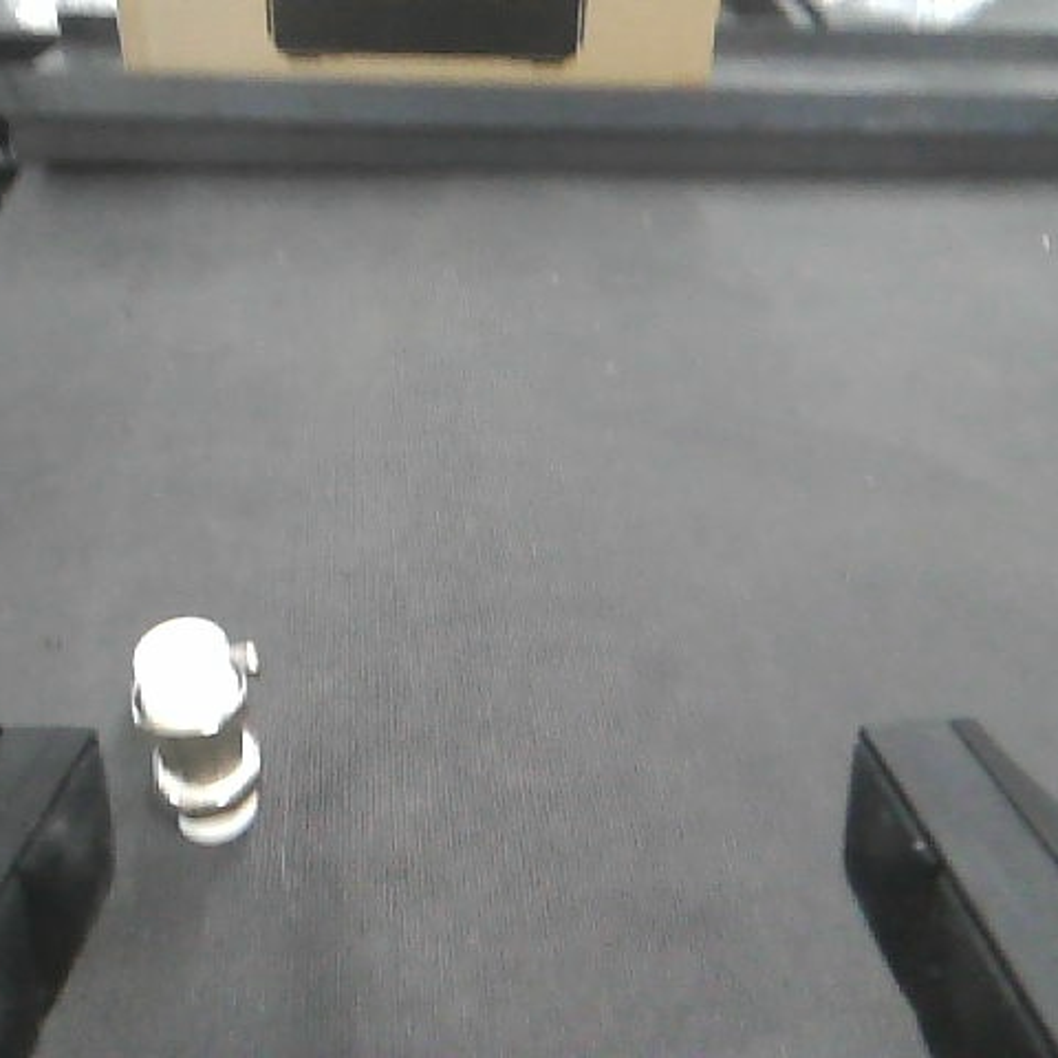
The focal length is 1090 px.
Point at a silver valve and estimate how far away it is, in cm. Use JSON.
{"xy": [192, 673], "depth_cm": 38.2}
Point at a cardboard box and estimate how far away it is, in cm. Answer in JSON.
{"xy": [638, 42], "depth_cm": 88.6}
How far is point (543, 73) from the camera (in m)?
0.89
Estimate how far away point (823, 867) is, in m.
0.44
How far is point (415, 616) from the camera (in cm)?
52.9
